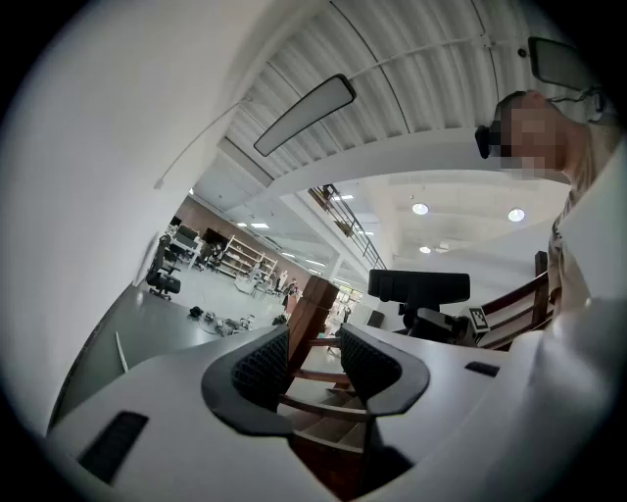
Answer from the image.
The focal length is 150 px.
Operator: I need the actual distance from the surface at (410, 175) to the surface at (329, 225), not the on-screen one. Give it in m.
Robot: 3.52 metres.
Operator: Estimate the true distance between the surface at (211, 305) and the surface at (246, 122). Give it in m.
Robot: 3.77 metres.
Operator: Quick one: depth of the surface at (246, 122) in m?
Robot: 1.47 metres.
Operator: So how far away from us is the surface at (229, 156) in this picture in m?
Robot: 2.00 metres.
Operator: How far back from the lens is the surface at (182, 207) in m?
Robot: 5.16 metres.
Operator: Is the surface at (362, 257) less than 10 metres from the camera? Write 1 for yes and 0 for no.
Robot: 1
